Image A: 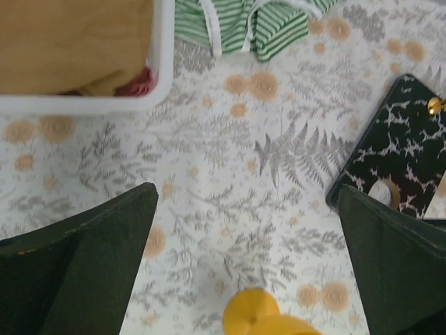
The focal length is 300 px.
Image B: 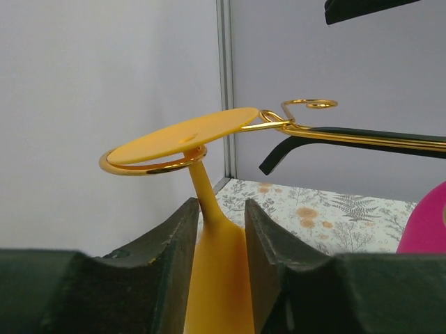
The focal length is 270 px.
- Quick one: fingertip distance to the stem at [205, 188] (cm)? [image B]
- 1.5 centimeters
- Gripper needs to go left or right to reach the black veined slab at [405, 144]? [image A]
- right
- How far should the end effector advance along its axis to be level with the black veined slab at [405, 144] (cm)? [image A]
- 22.4 centimeters
